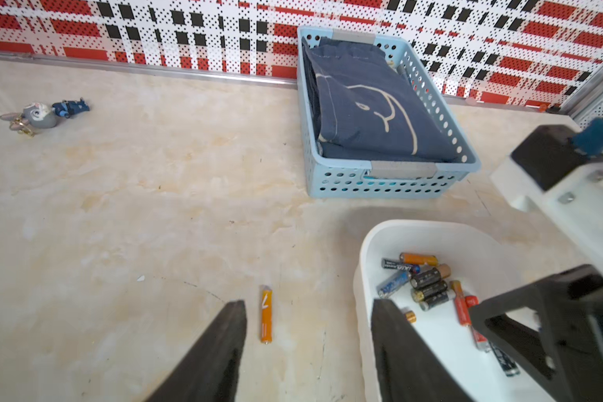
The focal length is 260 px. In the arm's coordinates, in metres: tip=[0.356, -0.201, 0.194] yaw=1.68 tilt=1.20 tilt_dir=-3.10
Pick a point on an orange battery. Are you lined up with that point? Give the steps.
Orange battery: at (265, 332)
Spot straight below the gripper: (272, 374)
Gap right in the image ≈ -0.008 m
Gap up in the image ≈ 0.029 m
Image right, in the arm's axes = (cos(yaw), sin(yaw)) = (cos(1.68), sin(1.68)) = (-0.109, 0.994)
Image up, in the arm's axes = (-sin(yaw), cos(yaw)) = (-0.994, -0.109)
Move = gap right × image right + gap up × image up = -0.008 × (-0.109, 0.994) + 0.029 × (-0.994, -0.109) = (-0.028, -0.011) m
New position = tip + move = (0.356, -0.201) + (-0.028, -0.011) = (0.328, -0.212) m
Distance to move = √((-0.028)² + (-0.011)²) = 0.030 m
Lined up (within 0.02 m)? 0.030 ≥ 0.02, so no
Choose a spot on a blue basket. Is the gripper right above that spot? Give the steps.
Blue basket: at (336, 177)
Spot straight below the gripper: (272, 374)
Gap right in the image ≈ 0.059 m
Gap up in the image ≈ 0.174 m
Image right, in the arm's axes = (cos(yaw), sin(yaw)) = (cos(1.68), sin(1.68)) = (-0.109, 0.994)
Image up, in the arm's axes = (-sin(yaw), cos(yaw)) = (-0.994, -0.109)
Move = gap right × image right + gap up × image up = 0.059 × (-0.109, 0.994) + 0.174 × (-0.994, -0.109) = (-0.179, 0.040) m
New position = tip + move = (0.356, -0.201) + (-0.179, 0.040) = (0.177, -0.161) m
Distance to move = √((-0.179)² + 0.040²) = 0.183 m
Lined up (within 0.02 m)? 0.183 ≥ 0.02, so no
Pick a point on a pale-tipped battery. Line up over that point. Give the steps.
Pale-tipped battery: at (401, 277)
Spot straight below the gripper: (272, 374)
Gap right in the image ≈ 0.138 m
Gap up in the image ≈ 0.083 m
Image right, in the arm's axes = (cos(yaw), sin(yaw)) = (cos(1.68), sin(1.68)) = (-0.109, 0.994)
Image up, in the arm's axes = (-sin(yaw), cos(yaw)) = (-0.994, -0.109)
Move = gap right × image right + gap up × image up = 0.138 × (-0.109, 0.994) + 0.083 × (-0.994, -0.109) = (-0.098, 0.128) m
New position = tip + move = (0.356, -0.201) + (-0.098, 0.128) = (0.258, -0.073) m
Distance to move = √((-0.098)² + 0.128²) = 0.161 m
Lined up already (within 0.02 m)? 0.161 ≥ 0.02, so no
